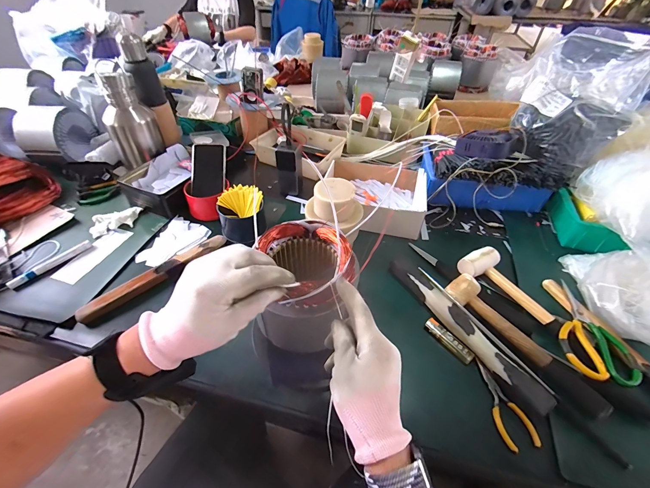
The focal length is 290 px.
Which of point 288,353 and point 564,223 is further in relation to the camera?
point 564,223

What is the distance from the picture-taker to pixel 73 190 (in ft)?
2.509

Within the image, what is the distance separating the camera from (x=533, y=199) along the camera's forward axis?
2.369 feet

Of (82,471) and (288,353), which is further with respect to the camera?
(82,471)

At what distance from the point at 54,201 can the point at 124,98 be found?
0.314 metres

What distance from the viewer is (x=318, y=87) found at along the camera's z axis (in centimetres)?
104.6

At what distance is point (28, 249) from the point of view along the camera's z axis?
620mm

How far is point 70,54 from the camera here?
1.096 metres

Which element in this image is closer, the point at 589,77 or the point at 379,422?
the point at 379,422

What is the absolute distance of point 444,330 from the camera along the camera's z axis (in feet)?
1.627

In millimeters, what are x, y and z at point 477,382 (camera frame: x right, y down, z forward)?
(233, 210, 448)

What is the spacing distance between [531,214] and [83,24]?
69.60 inches

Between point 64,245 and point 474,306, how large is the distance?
2.765 ft

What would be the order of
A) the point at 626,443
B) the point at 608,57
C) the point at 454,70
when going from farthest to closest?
the point at 454,70 > the point at 608,57 > the point at 626,443

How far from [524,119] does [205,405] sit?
0.931 m

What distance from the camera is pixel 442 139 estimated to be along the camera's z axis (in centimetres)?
78.7

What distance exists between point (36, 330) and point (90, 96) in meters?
0.641

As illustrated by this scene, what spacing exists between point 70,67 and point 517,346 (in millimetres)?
1597

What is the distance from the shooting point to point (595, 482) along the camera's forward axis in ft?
1.190

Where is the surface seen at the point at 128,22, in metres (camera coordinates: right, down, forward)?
(-1.262, -1.416, 1.886)

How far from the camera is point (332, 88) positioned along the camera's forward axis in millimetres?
1051

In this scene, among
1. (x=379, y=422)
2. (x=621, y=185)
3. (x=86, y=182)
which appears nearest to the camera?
(x=379, y=422)

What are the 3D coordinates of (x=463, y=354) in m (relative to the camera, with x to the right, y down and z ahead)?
(0.222, 0.177, 0.471)
